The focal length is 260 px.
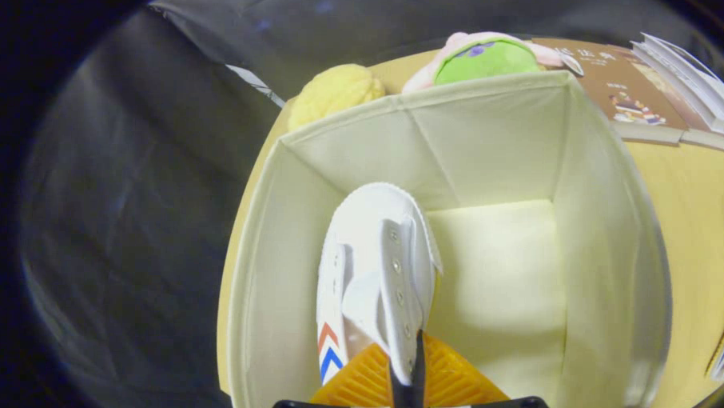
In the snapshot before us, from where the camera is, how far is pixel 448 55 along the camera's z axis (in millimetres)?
265

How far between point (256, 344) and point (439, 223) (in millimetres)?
213

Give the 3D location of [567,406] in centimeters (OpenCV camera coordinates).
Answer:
(14.8, 17.3, 8.9)

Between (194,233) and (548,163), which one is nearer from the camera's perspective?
(548,163)

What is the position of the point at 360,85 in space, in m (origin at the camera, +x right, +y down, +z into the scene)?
(-0.010, -0.201, 0.352)

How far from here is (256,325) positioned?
14.2 centimetres

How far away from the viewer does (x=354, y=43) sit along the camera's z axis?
568 mm

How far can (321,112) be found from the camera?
1.181 ft

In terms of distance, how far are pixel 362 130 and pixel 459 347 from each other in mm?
235

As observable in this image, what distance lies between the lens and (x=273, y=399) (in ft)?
0.404

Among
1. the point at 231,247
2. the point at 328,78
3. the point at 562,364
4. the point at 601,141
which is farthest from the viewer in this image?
the point at 231,247

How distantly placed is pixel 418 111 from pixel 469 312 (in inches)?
8.01

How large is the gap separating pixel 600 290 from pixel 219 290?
0.714 metres

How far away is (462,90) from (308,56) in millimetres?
663

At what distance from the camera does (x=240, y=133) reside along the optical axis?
0.684 m

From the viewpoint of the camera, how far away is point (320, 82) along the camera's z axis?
0.383 meters

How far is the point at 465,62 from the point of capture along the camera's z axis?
0.245 m

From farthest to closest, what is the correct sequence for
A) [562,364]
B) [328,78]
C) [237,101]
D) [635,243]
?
1. [237,101]
2. [328,78]
3. [562,364]
4. [635,243]

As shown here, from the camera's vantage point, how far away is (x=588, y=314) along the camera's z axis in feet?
0.340

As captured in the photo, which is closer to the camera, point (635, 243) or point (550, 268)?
point (635, 243)

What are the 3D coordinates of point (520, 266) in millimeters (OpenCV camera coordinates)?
(143, 62, 200)

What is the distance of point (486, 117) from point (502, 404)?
163 millimetres

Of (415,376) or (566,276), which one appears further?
(566,276)
